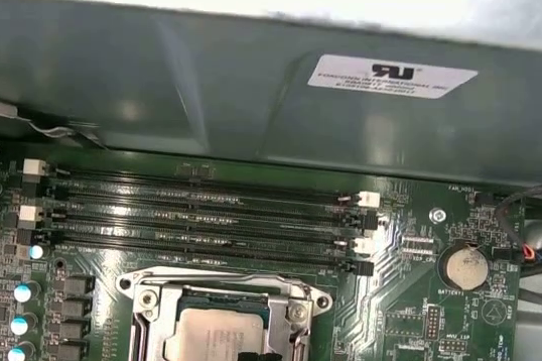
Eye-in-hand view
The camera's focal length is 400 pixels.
1. How much is the width of the round coin battery?
20mm.
2. Give the depth of the cpu cover relative to the camera.
182mm.
3. From this vantage point, how far off is the round coin battery?
186mm.
